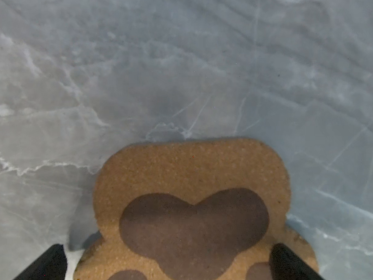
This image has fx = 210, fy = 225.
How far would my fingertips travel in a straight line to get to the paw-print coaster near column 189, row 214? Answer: The distance from the fingertips to the paw-print coaster near column 189, row 214 is 2.0 cm.
